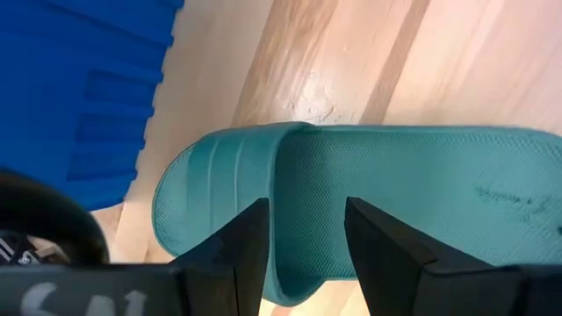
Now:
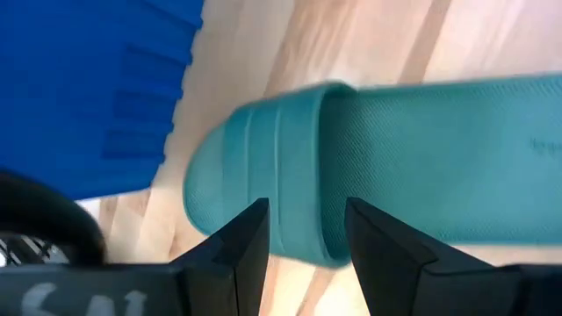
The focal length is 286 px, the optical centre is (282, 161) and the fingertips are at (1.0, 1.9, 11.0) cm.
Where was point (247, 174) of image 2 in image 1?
[209, 202]
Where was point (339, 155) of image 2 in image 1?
[300, 190]
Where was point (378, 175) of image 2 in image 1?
[335, 212]
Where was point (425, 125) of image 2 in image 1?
[382, 166]
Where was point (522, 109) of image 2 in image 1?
[470, 157]
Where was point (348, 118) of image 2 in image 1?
[309, 153]
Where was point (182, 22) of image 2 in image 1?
[152, 43]
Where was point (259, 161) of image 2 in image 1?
[220, 190]
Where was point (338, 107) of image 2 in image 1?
[299, 142]
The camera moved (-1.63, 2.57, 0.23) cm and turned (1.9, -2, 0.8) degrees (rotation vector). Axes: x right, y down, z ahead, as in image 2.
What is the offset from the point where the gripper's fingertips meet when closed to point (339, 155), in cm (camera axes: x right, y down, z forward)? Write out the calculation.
In image 1: (300, 190)
Lens distortion: small
Without the rotation = (300, 190) rotated by (-1.9, 2, -0.8) degrees = (311, 199)
Disparity in y = 199 − 155 = 44 px
Pixels from centre = 199 − 161 = 38 px
Depth = (focal length × move down − pixels from centre × move ahead) ÷ disparity = (286 × 2.57 − 38 × 0.23) ÷ 44 = (735.02 − 8.74) ÷ 44 = 726.28 ÷ 44 = 16.5 cm
Right of the camera = (x − centre x) × depth ÷ focal length = (339 − 282) × 16.5 ÷ 286 = 3.3 cm
Down from the camera = (y − centre y) × depth ÷ focal length = (155 − 161) × 16.5 ÷ 286 = -0.3 cm
From the fingertips = (right, down, depth) − fingertips = (3.3, -0.3, 16.5) − (1.0, 1.9, 11.0) = (2.3, -2.2, 5.5) cm
Would closing now pinch that exact spot? no
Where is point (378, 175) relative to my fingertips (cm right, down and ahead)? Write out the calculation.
In image 1: (335, 212)
Lens distortion: small
Without the rotation = (335, 212) rotated by (-1.9, 2, -0.8) degrees = (347, 221)
Disparity in y = 221 − 175 = 46 px
Pixels from centre = 221 − 161 = 60 px
Depth = (focal length × move down − pixels from centre × move ahead) ÷ disparity = (286 × 2.57 − 60 × 0.23) ÷ 46 = (735.02 − 13.8) ÷ 46 = 721.22 ÷ 46 = 15.7 cm
Right of the camera = (x − centre x) × depth ÷ focal length = (378 − 282) × 15.7 ÷ 286 = 5.3 cm
Down from the camera = (y − centre y) × depth ÷ focal length = (175 − 161) × 15.7 ÷ 286 = 0.8 cm
From the fingertips = (right, down, depth) − fingertips = (5.3, 0.8, 15.7) − (1.0, 1.9, 11.0) = (4.3, -1.1, 4.7) cm
Would closing now pinch that exact spot? no
